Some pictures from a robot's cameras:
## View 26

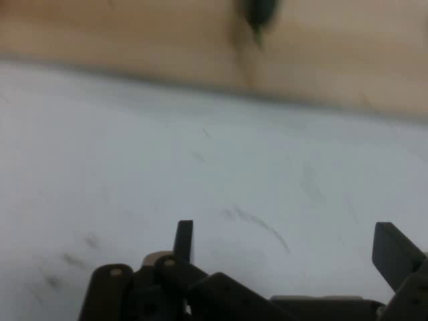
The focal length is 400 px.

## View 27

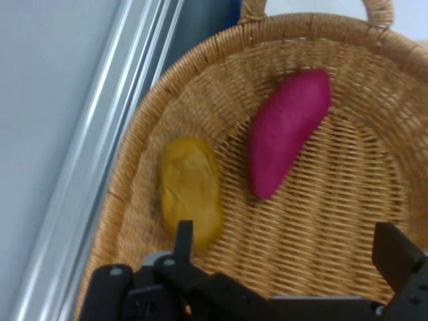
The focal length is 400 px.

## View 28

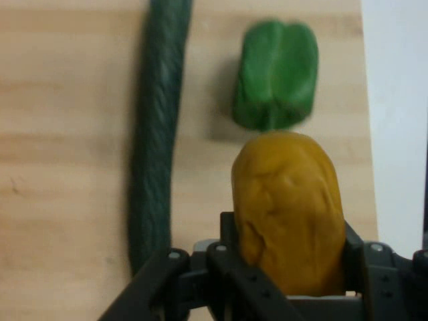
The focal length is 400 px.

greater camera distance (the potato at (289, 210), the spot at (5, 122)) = The spot at (5, 122)
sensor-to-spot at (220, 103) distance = 35.7 cm
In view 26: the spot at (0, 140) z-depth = 28.3 cm
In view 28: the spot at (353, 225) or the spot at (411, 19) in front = The spot at (353, 225)
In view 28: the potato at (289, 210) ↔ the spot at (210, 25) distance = 27.2 cm
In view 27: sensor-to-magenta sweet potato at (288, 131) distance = 31.4 cm
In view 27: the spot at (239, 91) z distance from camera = 35.7 cm
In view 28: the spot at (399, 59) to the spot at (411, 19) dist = 4.6 cm
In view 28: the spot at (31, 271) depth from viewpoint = 33.4 cm
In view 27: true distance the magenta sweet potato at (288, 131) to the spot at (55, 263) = 24.0 cm
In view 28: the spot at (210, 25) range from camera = 36.7 cm
